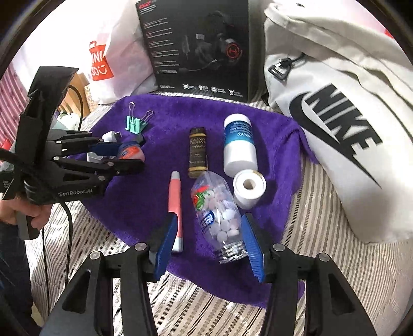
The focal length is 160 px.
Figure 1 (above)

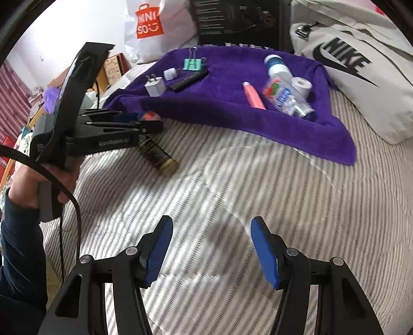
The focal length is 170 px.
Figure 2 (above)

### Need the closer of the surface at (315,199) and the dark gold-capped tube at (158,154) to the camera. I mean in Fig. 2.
The surface at (315,199)

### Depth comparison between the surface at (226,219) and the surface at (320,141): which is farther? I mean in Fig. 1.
The surface at (320,141)

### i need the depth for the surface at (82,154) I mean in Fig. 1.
Around 21.5cm

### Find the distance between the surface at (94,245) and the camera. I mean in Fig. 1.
Around 15.3cm

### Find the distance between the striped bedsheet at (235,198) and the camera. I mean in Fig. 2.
Around 15.8cm

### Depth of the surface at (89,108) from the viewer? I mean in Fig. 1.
Around 63.4cm

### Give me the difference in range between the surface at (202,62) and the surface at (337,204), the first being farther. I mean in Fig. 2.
Around 15.9cm

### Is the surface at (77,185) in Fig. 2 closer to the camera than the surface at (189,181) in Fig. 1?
No

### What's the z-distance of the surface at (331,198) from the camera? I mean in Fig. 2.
Around 13.4cm

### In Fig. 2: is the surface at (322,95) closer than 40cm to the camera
Yes

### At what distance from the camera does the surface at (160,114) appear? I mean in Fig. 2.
Around 23.4cm

